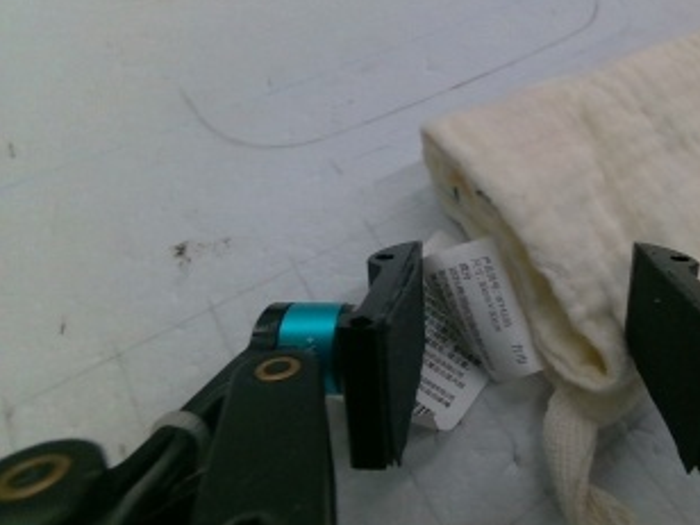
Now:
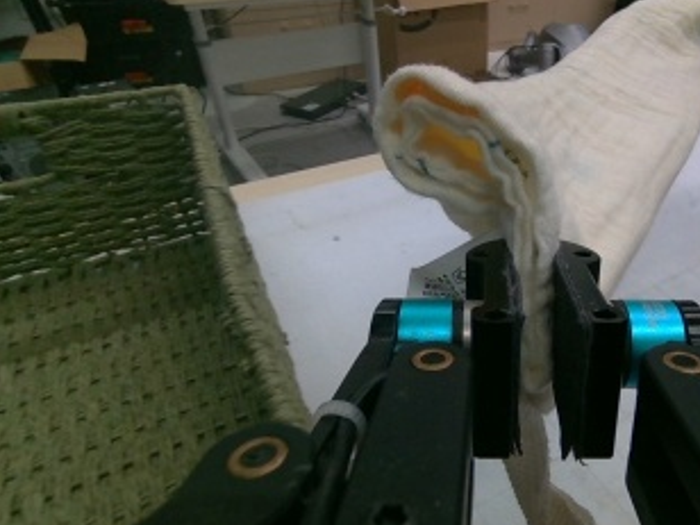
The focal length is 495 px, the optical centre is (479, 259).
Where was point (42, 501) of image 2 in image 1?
out of view
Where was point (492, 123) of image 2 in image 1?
moved
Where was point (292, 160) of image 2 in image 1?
out of view
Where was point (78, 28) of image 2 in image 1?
out of view
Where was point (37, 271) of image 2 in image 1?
out of view
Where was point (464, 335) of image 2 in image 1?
on the gripper
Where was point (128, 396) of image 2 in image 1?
out of view
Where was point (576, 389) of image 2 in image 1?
on the gripper
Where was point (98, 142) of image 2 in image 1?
out of view
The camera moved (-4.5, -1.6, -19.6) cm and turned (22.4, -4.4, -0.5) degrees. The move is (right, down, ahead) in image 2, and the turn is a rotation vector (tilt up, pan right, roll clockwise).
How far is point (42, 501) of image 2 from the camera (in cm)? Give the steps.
Match in image 1: out of view, so can't triangulate
Estimated depth ≈ 22.4 cm
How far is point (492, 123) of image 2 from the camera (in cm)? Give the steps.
Match in image 1: it moved, so can't triangulate
Estimated depth ≈ 10.1 cm
